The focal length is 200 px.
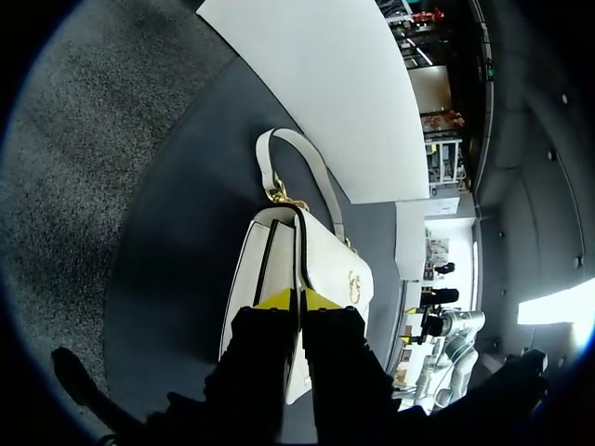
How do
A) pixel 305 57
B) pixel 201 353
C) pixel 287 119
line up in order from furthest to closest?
pixel 287 119 → pixel 305 57 → pixel 201 353

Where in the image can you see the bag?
[325, 269]

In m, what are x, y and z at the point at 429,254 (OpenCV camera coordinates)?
(3.571, 0.884, 4.425)

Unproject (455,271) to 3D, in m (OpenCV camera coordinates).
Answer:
(3.990, 1.271, 3.673)

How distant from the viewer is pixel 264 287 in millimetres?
119

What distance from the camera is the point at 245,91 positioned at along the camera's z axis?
163mm

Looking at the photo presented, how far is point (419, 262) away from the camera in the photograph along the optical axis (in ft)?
2.41

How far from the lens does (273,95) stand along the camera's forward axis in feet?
0.64

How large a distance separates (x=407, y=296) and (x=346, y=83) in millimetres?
1966

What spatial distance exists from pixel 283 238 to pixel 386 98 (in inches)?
6.66

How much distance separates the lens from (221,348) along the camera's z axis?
12.6cm

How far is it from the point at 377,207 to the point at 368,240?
0.493 ft

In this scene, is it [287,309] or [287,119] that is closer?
[287,309]

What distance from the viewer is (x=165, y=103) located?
3.88 inches

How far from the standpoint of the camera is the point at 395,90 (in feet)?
0.47

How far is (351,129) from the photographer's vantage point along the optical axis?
20.5cm

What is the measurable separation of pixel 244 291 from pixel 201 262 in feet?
0.12

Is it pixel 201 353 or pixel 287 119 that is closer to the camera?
pixel 201 353
